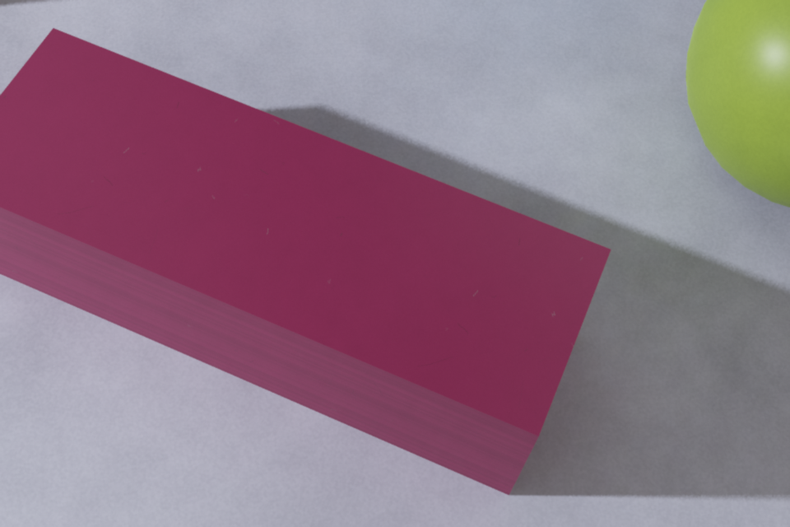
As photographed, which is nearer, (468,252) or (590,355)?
(468,252)

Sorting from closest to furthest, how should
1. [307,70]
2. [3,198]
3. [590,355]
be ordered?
[3,198] → [590,355] → [307,70]

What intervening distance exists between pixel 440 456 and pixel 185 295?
66mm

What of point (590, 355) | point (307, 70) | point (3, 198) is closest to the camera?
point (3, 198)

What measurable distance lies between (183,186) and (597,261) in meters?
0.09

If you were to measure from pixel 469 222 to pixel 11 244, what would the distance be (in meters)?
0.10

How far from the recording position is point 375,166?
248 millimetres

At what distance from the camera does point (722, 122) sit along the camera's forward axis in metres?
0.27

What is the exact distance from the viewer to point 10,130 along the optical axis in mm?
246

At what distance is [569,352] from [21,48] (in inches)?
6.80

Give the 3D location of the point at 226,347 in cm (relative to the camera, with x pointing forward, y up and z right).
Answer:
(24.8, -1.9, -3.7)

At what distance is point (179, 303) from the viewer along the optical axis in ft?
0.78

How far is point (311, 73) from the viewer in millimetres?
306

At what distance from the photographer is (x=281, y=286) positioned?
0.759ft

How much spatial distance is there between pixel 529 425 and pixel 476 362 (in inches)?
0.65

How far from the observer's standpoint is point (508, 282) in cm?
23.6

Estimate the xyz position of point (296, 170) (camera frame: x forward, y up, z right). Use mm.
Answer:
(246, 20, -22)

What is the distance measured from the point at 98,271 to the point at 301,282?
46 mm

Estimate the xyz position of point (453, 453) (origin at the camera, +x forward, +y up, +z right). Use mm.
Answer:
(244, -41, 13)

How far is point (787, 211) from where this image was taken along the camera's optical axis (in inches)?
11.60

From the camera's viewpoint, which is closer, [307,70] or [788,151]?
[788,151]

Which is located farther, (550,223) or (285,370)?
(550,223)

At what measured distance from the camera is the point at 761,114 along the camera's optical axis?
25.6 cm
